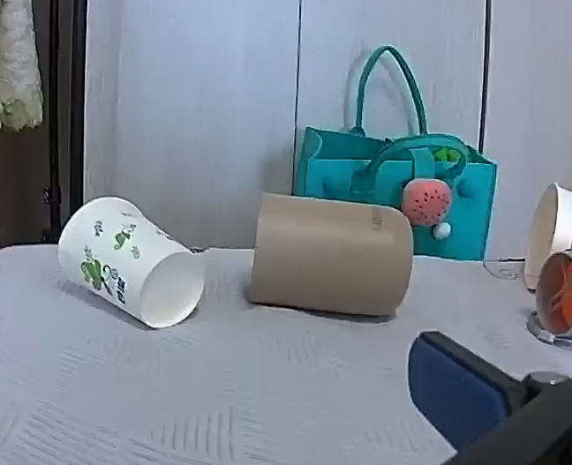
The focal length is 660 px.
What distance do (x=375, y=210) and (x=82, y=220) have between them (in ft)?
0.643

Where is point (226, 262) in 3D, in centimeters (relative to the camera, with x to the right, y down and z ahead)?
(-4.8, 2.4, 53.7)

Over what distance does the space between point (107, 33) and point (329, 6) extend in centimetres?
36.8

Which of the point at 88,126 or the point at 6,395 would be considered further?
the point at 88,126

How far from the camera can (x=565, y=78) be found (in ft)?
3.881

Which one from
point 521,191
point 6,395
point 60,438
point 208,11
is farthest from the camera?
point 521,191

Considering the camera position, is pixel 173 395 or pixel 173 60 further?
pixel 173 60

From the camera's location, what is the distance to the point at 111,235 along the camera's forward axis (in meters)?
0.406

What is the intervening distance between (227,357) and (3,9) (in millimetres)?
751

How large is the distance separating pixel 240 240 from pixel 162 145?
8.17 inches

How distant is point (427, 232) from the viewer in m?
0.953

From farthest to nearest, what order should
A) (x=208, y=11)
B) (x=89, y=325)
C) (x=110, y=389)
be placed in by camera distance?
(x=208, y=11) → (x=89, y=325) → (x=110, y=389)

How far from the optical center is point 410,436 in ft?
0.999

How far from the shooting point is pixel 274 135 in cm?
108.2

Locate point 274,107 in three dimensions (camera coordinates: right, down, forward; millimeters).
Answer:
(-18, -205, 1071)

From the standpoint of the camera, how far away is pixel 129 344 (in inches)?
14.80

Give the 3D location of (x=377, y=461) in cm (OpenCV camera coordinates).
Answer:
(4.3, 10.3, 28.2)

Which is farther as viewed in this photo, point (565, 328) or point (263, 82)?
point (263, 82)

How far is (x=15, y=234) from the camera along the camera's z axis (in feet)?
4.047

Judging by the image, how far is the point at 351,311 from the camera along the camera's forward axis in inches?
17.40

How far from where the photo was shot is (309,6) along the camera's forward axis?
104.2 cm

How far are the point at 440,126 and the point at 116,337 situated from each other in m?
0.885

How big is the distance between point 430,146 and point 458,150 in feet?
0.143
